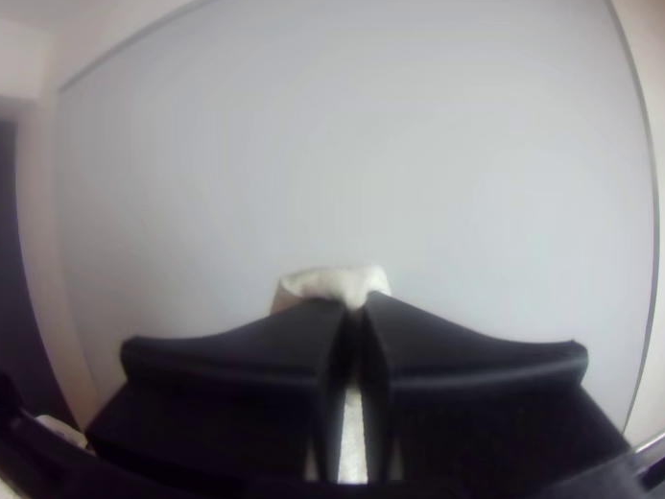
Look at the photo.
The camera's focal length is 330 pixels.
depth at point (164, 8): 661mm
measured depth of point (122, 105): 745mm
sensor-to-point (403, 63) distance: 552mm
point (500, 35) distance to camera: 490mm
